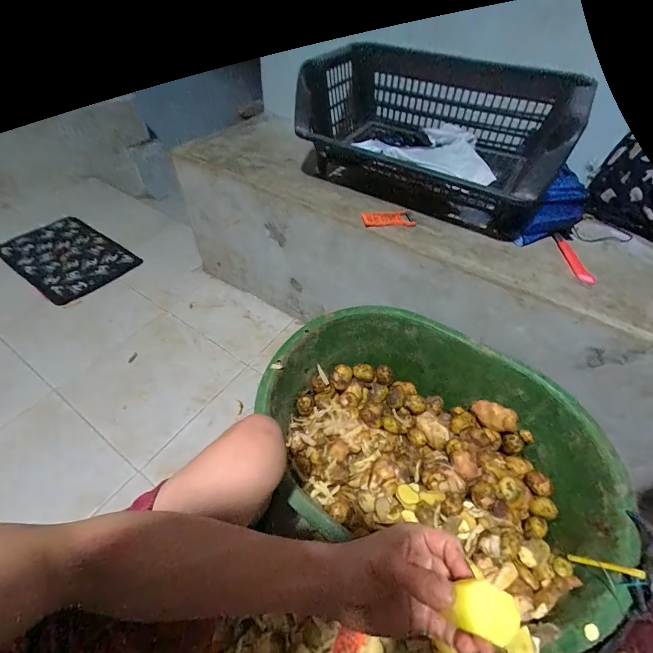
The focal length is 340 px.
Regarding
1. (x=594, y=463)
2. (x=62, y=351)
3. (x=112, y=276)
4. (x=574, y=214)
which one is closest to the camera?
(x=594, y=463)

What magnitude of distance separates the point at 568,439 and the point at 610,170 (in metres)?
0.657

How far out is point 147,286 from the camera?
130.7 cm

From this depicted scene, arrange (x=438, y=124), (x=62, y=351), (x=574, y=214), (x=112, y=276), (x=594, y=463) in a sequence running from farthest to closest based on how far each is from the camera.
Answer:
1. (x=112, y=276)
2. (x=62, y=351)
3. (x=438, y=124)
4. (x=574, y=214)
5. (x=594, y=463)

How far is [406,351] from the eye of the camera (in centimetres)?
89.3

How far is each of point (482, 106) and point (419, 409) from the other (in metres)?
0.838

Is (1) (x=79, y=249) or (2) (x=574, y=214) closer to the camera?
(2) (x=574, y=214)

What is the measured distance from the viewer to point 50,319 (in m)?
1.185

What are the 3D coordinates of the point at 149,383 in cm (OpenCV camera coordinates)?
(-54.0, 17.5, 102.6)

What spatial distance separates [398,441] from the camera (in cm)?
85.6

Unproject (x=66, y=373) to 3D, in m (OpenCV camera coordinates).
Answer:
(-0.792, 0.144, 1.025)

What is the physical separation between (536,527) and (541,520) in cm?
1.9

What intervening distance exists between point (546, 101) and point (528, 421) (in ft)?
2.551

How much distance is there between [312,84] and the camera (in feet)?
2.601

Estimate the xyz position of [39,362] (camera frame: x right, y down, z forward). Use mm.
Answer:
(-897, 111, 1049)

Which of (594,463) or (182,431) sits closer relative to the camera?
(594,463)

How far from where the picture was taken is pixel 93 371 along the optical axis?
104.1 cm

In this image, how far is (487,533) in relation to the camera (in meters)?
0.641

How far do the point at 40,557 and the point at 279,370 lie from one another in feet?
1.633

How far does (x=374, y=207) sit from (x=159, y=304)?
2.856 ft

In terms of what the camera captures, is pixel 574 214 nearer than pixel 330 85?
Yes

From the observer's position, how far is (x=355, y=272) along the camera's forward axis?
0.908 metres

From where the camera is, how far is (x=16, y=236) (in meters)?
1.353
